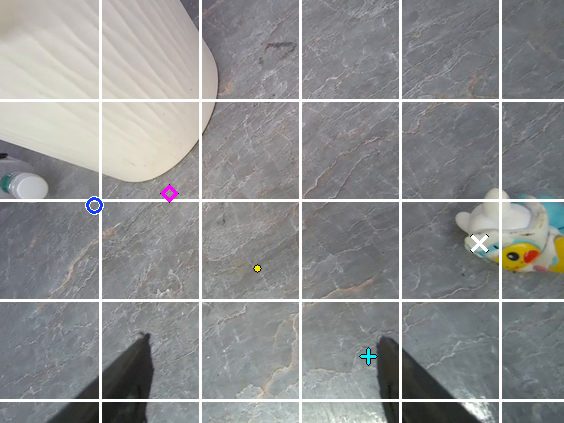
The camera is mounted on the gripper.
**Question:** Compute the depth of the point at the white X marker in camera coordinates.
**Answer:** approximately 181 millimeters

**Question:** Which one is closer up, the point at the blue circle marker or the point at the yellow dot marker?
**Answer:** the point at the yellow dot marker

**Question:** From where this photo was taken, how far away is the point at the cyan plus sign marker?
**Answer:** approximately 218 millimeters

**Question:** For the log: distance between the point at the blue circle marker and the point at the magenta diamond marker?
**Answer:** approximately 139 millimeters

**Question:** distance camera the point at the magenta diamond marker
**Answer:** approximately 321 millimeters

